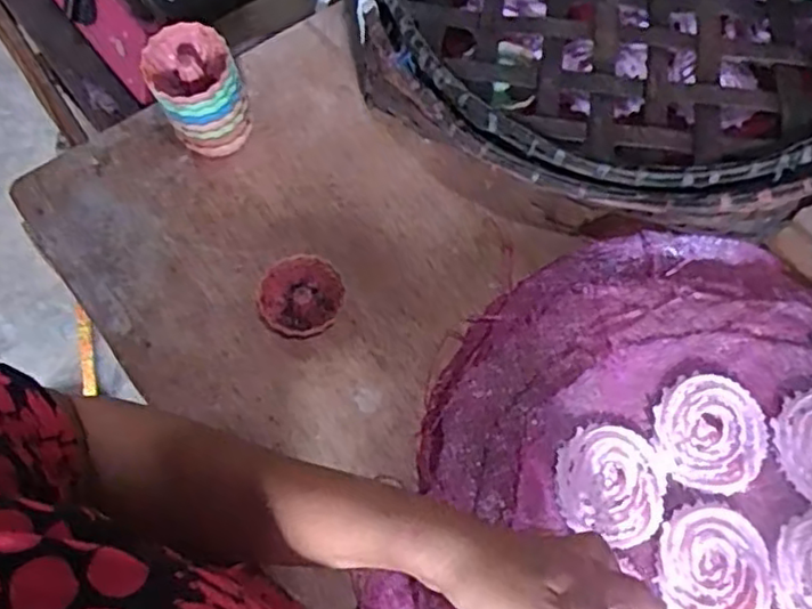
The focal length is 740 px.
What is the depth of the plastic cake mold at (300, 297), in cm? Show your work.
Edge pixels: (257, 297), (344, 297)
True span: about 6.5 cm
Span in pixels = 344 - 257 = 87 px
Depth = focal length * true span / span in pixels = 740 * 6.5 / 87 = 55.3 cm
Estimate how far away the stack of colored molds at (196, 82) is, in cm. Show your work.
Edge pixels: (165, 26), (230, 155)
True span: about 11.2 cm
Span in pixels = sqrt((230 - 165)^2 + (155 - 26)^2) = 144 px
Depth = focal length * true span / span in pixels = 740 * 11.2 / 144 = 57.6 cm
